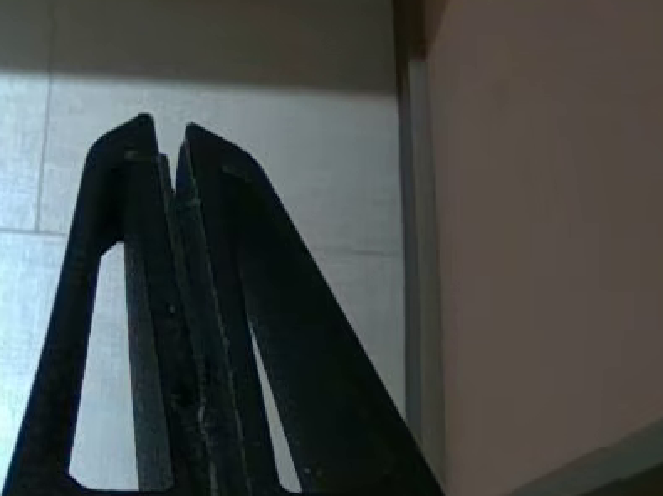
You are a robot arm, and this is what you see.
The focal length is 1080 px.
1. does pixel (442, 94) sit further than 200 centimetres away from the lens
no
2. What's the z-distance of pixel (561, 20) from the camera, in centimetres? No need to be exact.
56 centimetres
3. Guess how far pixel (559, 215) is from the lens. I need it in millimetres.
551 millimetres
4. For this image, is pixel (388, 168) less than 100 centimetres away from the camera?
yes
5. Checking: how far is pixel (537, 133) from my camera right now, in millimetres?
579 millimetres
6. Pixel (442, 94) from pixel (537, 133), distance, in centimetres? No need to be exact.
16 centimetres
